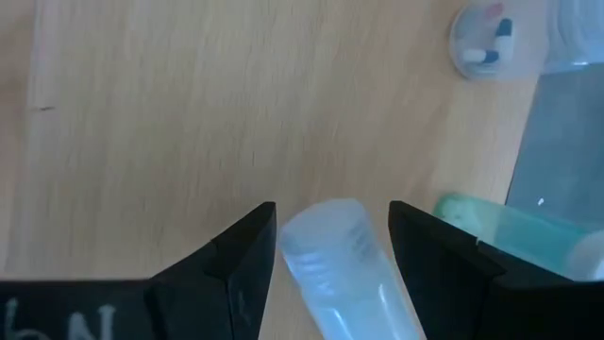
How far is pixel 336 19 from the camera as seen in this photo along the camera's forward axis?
0.112 m

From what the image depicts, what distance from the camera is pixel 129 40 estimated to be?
0.093m

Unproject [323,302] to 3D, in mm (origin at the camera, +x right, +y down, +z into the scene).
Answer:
(10, 56, 128)

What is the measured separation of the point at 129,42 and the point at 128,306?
0.086m

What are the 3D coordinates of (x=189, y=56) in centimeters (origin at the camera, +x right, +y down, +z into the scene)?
(-3.6, -3.6, 9.9)

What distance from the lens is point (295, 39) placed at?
0.108m

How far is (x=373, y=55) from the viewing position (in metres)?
0.118

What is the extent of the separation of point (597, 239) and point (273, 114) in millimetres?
106

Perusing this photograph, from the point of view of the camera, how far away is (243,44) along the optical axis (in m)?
0.103

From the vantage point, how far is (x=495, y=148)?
0.143 metres

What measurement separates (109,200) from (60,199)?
0.044ft

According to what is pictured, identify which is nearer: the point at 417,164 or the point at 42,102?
the point at 42,102

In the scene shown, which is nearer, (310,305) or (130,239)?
(130,239)

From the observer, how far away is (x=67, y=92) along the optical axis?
0.090 meters

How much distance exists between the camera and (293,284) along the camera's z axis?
0.123 metres

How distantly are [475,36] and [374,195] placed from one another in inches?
2.97

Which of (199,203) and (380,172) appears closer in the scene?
(199,203)
